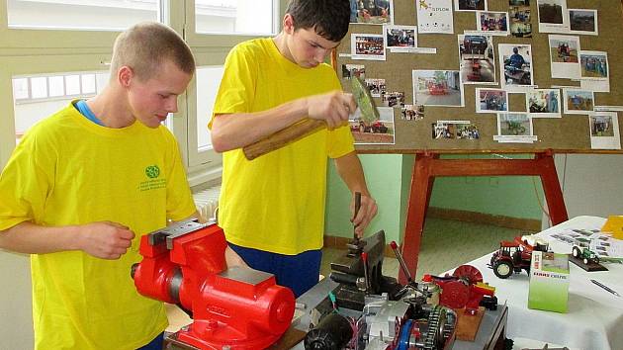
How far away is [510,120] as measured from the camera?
2.64 meters

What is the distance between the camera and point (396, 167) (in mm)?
4191

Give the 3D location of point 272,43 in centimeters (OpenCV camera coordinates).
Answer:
(-11, -36, 167)

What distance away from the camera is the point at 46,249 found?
4.07ft

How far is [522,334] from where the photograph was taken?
167 centimetres

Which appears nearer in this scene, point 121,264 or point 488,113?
point 121,264

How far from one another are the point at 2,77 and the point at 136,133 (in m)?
0.92

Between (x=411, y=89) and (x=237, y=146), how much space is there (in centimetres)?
130

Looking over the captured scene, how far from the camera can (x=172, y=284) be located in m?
1.08

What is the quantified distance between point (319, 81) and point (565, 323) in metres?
0.94

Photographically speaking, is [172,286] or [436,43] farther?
[436,43]

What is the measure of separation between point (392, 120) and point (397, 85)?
5.9 inches

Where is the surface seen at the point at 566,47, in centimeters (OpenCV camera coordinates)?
(114, -57, 272)

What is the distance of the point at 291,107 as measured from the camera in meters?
1.41

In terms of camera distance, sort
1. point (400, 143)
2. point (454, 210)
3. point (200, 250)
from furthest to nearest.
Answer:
point (454, 210)
point (400, 143)
point (200, 250)

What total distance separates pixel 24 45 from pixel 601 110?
2386mm

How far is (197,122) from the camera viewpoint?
326 cm

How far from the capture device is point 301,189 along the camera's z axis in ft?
5.51

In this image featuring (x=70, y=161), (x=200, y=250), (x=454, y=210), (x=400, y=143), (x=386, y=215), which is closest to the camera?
(x=200, y=250)

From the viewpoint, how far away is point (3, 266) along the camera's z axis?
2.05m

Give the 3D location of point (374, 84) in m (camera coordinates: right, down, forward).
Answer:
(0.27, -0.39, 2.61)

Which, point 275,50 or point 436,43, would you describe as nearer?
point 275,50

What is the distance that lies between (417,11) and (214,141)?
4.75ft
